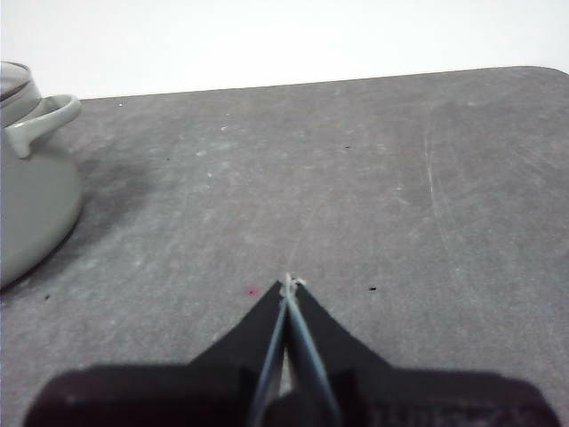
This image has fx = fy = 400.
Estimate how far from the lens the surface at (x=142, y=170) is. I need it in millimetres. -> Somewhere near 477 millimetres.
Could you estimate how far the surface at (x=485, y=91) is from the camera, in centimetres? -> 61.1 centimetres.
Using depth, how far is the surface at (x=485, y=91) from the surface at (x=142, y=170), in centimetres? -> About 50.7 centimetres apart.
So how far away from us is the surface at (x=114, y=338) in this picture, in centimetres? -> The surface at (x=114, y=338) sits about 26.8 centimetres away.
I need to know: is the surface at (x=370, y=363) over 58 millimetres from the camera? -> Yep.
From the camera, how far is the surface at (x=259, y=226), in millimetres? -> Maybe 363 millimetres.
